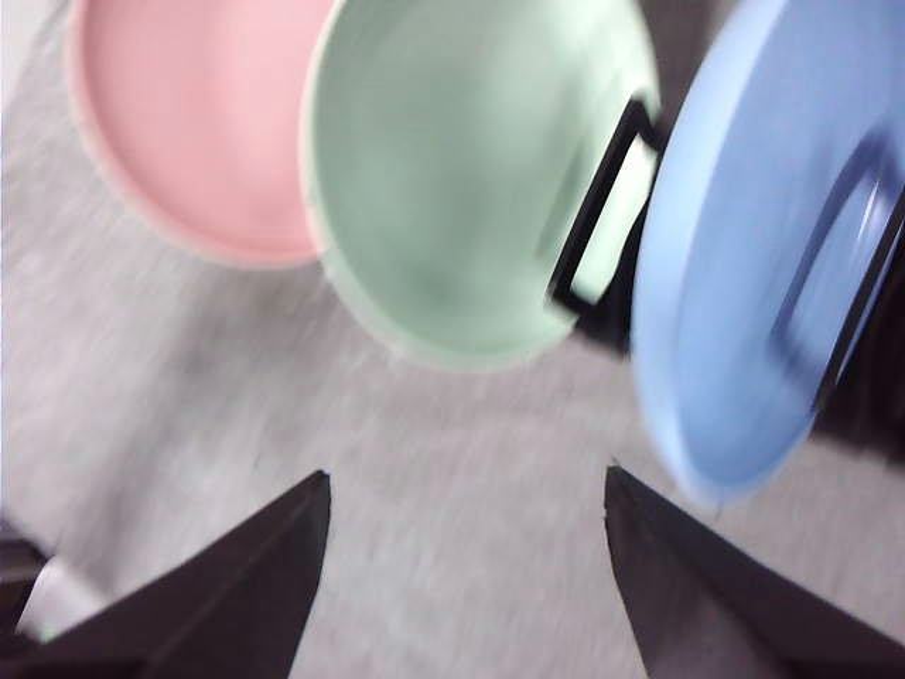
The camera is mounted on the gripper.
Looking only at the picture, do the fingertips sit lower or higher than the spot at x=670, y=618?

higher

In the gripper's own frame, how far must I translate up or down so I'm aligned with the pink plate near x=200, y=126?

0.051m up

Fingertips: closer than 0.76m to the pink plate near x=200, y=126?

yes

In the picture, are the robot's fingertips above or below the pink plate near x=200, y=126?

below

